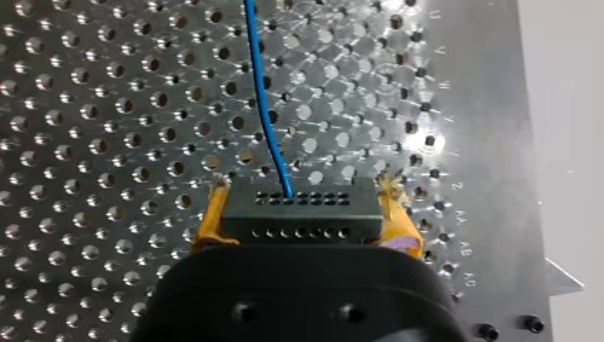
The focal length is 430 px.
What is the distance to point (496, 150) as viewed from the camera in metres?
0.264

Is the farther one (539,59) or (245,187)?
(539,59)

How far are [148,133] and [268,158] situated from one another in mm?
71

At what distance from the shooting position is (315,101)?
0.830 ft

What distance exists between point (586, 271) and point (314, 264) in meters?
0.289

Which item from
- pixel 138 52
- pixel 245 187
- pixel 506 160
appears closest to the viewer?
pixel 245 187

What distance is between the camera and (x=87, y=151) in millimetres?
250

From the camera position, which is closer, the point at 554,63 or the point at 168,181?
the point at 168,181

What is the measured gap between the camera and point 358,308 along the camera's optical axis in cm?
7.4

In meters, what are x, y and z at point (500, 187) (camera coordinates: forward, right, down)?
(0.267, 0.122, 0.003)

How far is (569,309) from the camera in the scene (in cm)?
29.9

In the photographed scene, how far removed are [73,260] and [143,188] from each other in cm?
6.1

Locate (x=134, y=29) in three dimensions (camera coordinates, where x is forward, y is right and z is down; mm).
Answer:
(242, -95, -86)

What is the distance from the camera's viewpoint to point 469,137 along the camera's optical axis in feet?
0.859

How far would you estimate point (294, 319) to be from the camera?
72 mm

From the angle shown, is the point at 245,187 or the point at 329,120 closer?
the point at 245,187

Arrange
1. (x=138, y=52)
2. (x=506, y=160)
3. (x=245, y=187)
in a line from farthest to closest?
(x=506, y=160)
(x=138, y=52)
(x=245, y=187)

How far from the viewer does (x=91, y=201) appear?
254mm

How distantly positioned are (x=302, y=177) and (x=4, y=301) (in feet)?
0.640

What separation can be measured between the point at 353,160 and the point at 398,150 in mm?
27

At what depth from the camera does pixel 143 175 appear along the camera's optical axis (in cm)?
25.6

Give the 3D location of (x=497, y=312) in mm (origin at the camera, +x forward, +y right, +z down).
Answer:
(278, 125, 84)

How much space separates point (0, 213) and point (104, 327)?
9.1 cm
